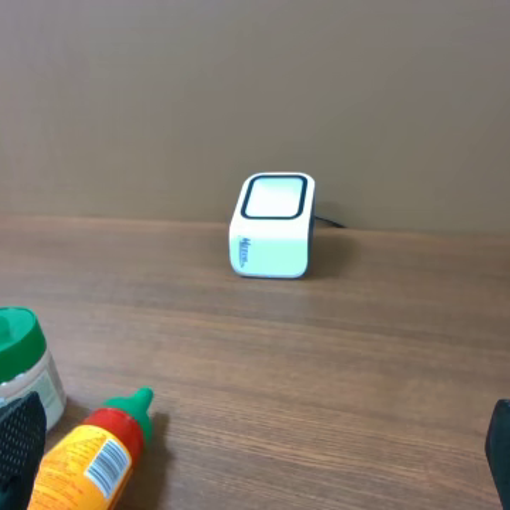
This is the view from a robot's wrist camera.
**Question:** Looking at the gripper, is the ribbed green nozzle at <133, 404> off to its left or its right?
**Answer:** Left, judging by the image.

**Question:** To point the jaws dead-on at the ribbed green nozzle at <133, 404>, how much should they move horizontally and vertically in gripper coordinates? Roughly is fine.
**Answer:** You'd move 9 cm to the left and 15 cm down.

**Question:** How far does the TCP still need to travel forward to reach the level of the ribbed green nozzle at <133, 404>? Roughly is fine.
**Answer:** Estimated 17 cm.

